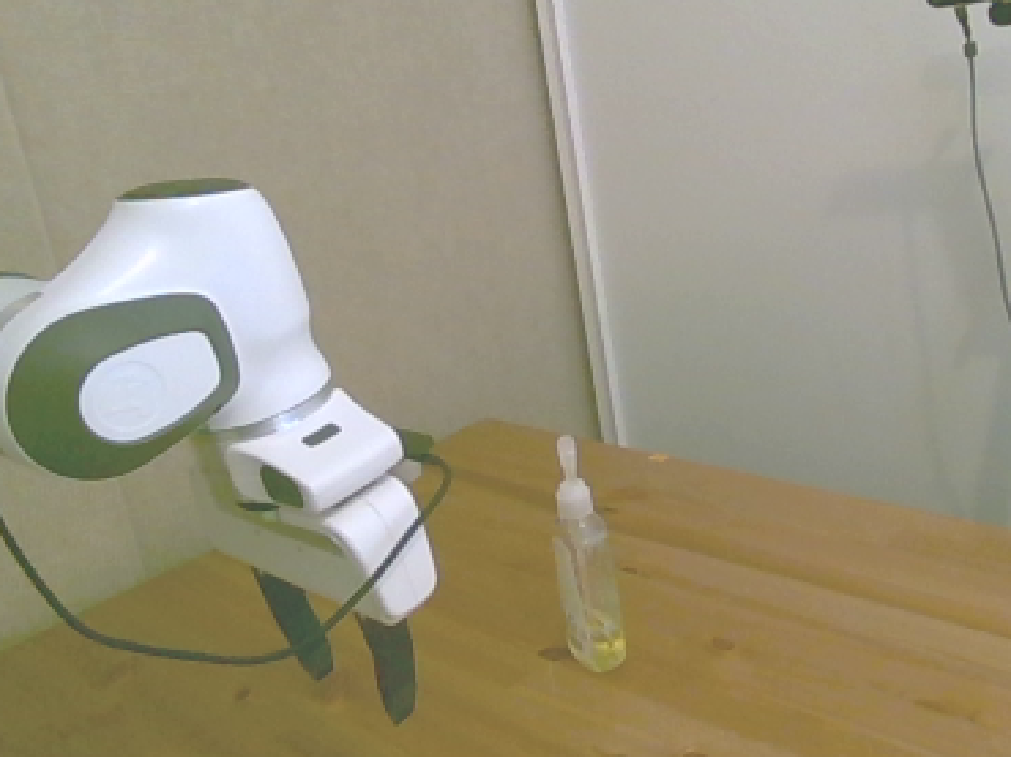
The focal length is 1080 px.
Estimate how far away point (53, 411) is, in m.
0.501
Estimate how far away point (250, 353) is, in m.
0.584
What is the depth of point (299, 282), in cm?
61.1
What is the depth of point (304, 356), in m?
0.614
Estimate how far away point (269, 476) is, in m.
0.593
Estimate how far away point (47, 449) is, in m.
0.507
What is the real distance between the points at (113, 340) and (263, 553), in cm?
21.6
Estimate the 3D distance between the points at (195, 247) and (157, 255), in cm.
1.9
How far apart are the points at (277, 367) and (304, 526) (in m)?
0.101
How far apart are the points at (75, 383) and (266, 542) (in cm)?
20.2
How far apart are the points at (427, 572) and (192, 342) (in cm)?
18.4
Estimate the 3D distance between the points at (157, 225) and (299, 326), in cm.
9.3
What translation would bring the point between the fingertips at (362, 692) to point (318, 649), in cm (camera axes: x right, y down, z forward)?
-3.4, -2.3, 1.8
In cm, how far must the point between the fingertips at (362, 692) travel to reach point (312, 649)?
4.7
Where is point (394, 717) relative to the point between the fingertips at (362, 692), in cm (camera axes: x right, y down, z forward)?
3.1, 0.1, -3.9
